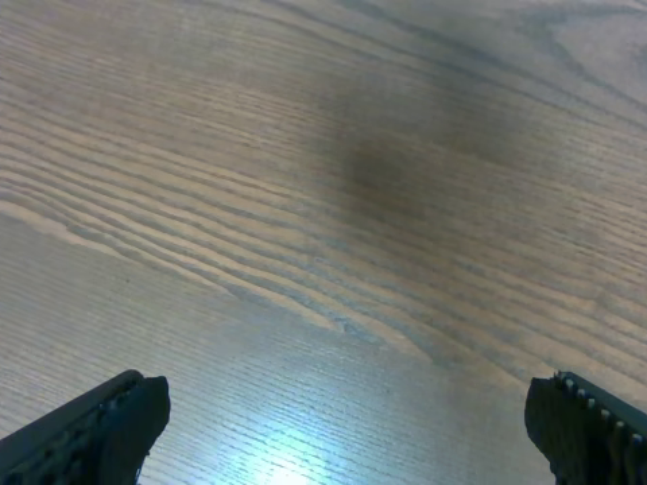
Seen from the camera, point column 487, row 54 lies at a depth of 30.9 centimetres.
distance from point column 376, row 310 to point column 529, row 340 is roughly 10.0 centimetres
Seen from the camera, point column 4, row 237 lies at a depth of 31.6 centimetres.
